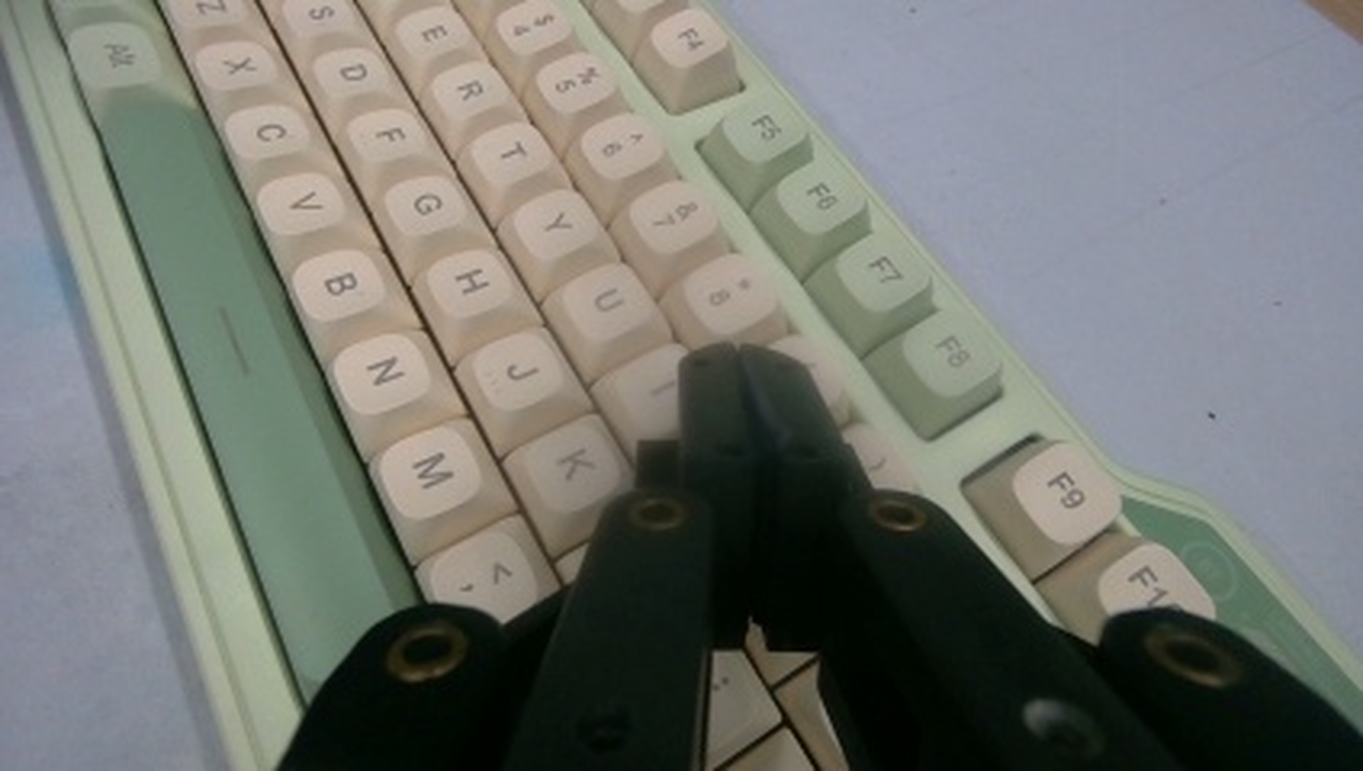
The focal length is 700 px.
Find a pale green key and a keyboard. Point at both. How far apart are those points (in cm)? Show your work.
Pale green key: at (933, 367), depth: about 11.8 cm
Keyboard: at (422, 210), depth: about 12.5 cm
Difference across the image: about 9.4 cm
Depth difference = 12.5 - 11.8 = 0.7 cm
Total distance = sqrt(difference across the image^2 + depth difference^2) = sqrt(9.4^2 + 0.7^2) = 9.4 cm
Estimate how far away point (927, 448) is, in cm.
12.0
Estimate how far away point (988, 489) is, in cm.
11.4
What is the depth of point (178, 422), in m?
0.11
